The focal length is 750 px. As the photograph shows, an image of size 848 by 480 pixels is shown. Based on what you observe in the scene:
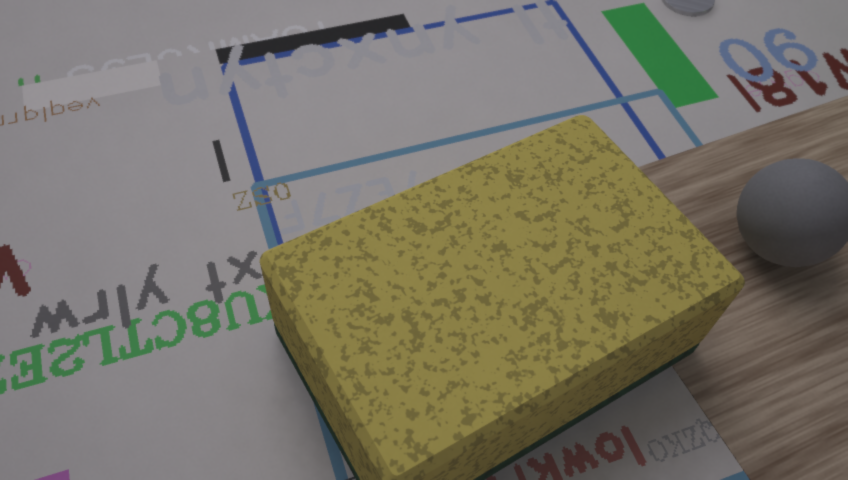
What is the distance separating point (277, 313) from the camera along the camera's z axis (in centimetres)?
18.4

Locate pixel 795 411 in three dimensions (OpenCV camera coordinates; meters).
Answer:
(0.098, 0.045, 0.199)

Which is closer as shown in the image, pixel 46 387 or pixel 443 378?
pixel 443 378

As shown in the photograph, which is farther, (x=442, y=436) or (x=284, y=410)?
(x=284, y=410)

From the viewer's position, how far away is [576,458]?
189 mm

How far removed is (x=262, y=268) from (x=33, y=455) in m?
0.07

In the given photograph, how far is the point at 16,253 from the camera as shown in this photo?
0.705 ft

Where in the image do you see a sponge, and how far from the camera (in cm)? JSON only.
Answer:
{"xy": [493, 305], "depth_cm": 17.0}

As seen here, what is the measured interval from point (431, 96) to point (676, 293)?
4.70 inches

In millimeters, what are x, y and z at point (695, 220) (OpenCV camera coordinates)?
(84, -6, 234)

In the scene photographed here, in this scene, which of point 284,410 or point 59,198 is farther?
point 59,198

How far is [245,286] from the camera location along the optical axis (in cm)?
21.3

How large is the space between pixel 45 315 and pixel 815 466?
206 millimetres

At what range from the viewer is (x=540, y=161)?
19.5cm

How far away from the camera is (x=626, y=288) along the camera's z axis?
0.572 feet

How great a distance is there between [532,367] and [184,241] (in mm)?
113

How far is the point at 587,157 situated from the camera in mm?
197

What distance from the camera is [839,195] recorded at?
0.20 meters
